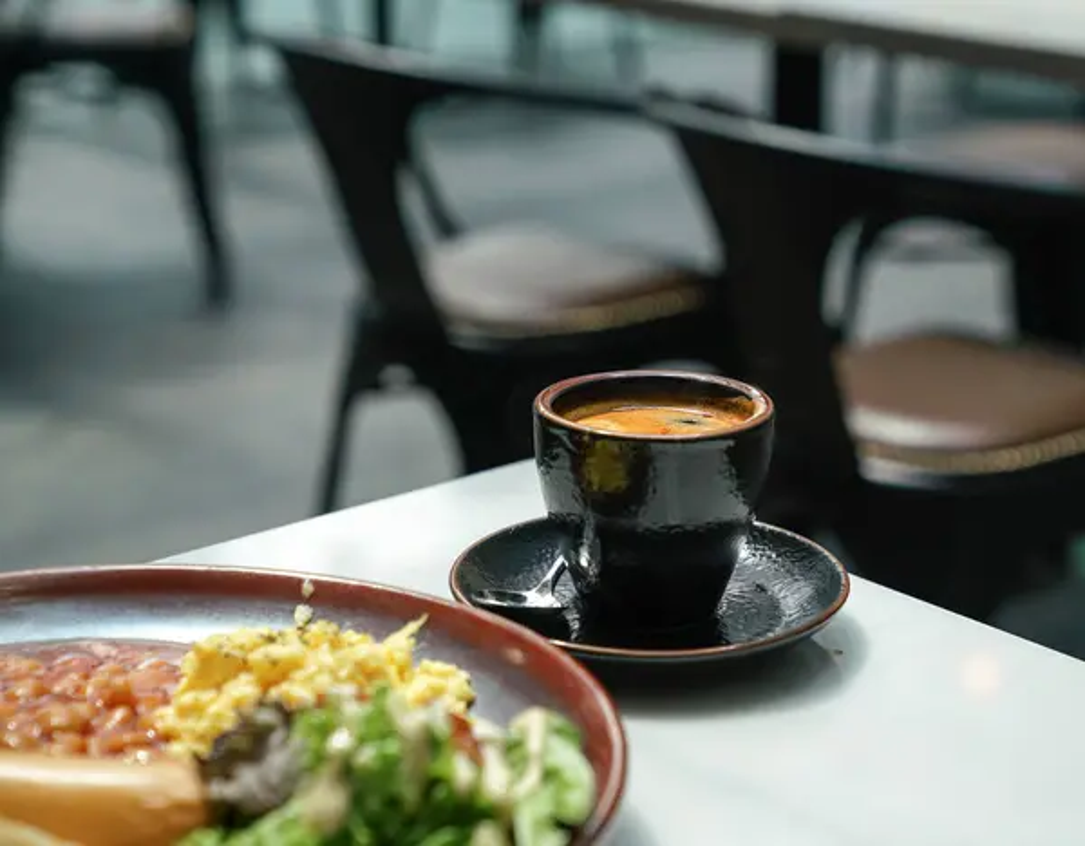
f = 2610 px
**The black ceramic saucer length, in centimeters? A rough figure will do. Return JSON.**
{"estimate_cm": 14}

**How wide does the hand have to open to take the black espresso cup, in centimeters? A rough figure will do. Return JSON.**
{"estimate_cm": 9}

**Longest side of the scrambled egg — how long, in centimeters? A rough figure will do. Return JSON.**
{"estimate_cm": 10}

**What distance is the black ceramic saucer from the camera at, in centimeters? A rough figure will do. Return JSON.**
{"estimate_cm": 92}

**Tell me how far into the scene the scrambled egg sits, measured from the camera. I need it in centimeters. A rough figure will do. Return JSON.**
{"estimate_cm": 84}

**Estimate, in the real 3D scene, the distance from the black ceramic saucer @ <738, 624> to the scrambled egg @ <297, 675>. I need it in centimeters. A rough figure will do. Return JSON.**
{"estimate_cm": 17}

